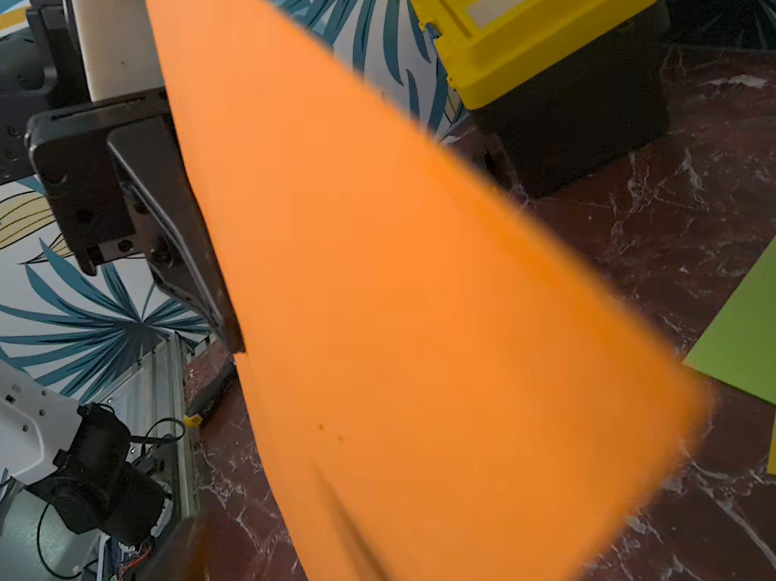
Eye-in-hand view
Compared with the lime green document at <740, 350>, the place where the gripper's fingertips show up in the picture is lower.
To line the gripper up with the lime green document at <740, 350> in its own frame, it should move 28.0 centimetres to the right and 11.6 centimetres down.
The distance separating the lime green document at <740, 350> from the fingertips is 37.0 centimetres.
